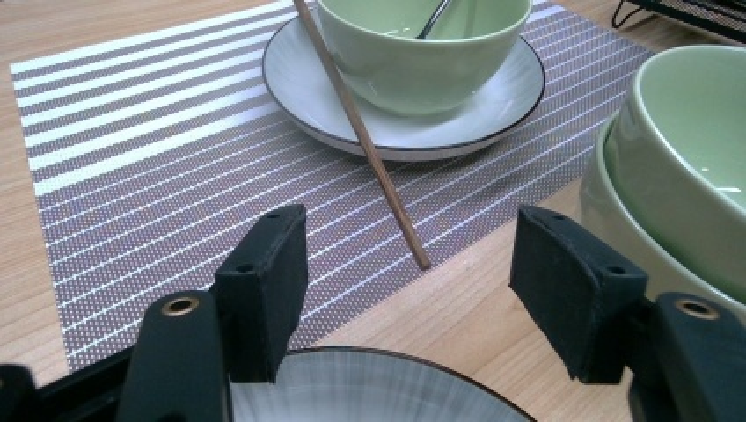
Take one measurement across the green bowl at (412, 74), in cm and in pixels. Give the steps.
True size ≈ 9.4 cm
Edges: (333, 58), (505, 58)
Apparent size = 505 - 333 = 172 px
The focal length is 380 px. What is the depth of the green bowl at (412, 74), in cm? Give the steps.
Distance from the camera = focal length × true size / apparent size = 380 × 9.4 / 172 = 20.8 cm
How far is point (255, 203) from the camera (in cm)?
20.7
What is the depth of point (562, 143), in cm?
24.9
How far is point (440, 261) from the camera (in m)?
0.189
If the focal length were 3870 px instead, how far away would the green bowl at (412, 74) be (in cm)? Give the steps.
Distance from the camera = focal length × true size / apparent size = 3870 × 9.4 / 172 = 211.5 cm
